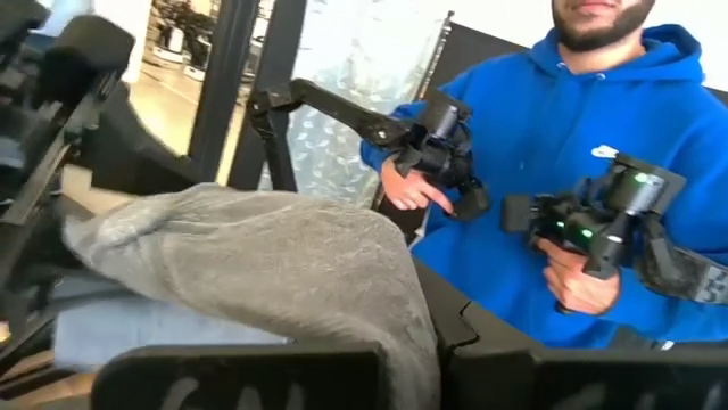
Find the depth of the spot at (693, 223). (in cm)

It's about 55.8 cm away.

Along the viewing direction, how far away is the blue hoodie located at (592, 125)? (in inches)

It's 25.0 in away.

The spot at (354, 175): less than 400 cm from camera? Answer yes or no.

yes

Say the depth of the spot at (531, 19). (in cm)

The camera is 204.2 cm from the spot at (531, 19).

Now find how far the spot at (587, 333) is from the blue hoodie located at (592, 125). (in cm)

roughly 37.8 cm

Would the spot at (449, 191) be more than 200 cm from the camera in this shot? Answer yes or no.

no

